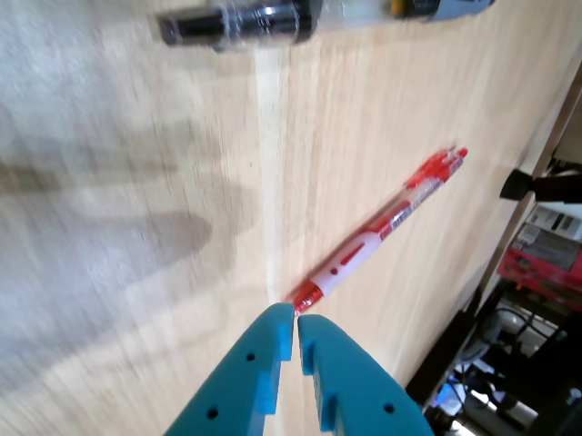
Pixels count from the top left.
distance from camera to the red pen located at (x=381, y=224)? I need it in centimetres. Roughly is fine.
24 centimetres or so.

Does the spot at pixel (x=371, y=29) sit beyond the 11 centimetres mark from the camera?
yes

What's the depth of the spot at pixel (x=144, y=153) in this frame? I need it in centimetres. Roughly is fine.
Around 12 centimetres.

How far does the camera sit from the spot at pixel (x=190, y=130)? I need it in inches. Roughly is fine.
5 inches from the camera.

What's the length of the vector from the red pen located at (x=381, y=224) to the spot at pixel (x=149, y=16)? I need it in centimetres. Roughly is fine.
Somewhere around 20 centimetres.

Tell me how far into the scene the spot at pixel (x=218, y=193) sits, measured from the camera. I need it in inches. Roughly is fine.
It's roughly 6 inches from the lens.

